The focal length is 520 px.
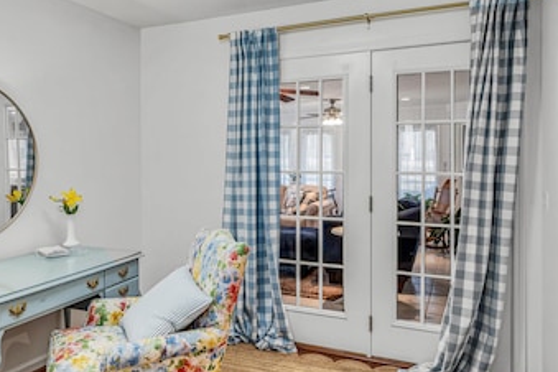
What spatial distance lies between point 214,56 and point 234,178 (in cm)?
95

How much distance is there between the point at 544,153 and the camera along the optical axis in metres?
2.97

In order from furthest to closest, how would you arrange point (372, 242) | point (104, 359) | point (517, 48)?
point (372, 242) → point (517, 48) → point (104, 359)

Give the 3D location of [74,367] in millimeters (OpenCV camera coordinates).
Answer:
(-814, 721, 2053)

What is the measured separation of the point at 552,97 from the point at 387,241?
1281 millimetres

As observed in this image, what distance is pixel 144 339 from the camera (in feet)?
6.89

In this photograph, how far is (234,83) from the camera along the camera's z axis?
367 centimetres

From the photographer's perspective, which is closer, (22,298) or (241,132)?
(22,298)

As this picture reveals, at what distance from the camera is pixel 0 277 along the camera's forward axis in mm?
2472

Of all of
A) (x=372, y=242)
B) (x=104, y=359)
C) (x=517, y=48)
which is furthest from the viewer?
(x=372, y=242)

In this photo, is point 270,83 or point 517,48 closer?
point 517,48

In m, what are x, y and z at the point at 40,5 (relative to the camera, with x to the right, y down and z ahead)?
(-1.49, -1.12, 3.09)

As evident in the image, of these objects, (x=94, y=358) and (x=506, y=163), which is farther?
(x=506, y=163)

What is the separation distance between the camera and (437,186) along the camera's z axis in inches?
130

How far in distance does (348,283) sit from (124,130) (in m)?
2.00

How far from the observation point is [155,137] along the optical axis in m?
4.06

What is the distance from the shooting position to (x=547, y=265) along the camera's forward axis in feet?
9.59

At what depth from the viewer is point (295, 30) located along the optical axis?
11.7 ft

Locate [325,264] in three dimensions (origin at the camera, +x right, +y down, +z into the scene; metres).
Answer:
(0.31, 0.53, 3.64)

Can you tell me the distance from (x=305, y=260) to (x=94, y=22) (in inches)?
88.8

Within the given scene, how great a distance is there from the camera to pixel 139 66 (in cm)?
406

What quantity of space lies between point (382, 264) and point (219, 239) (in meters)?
1.38

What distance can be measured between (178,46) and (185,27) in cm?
16
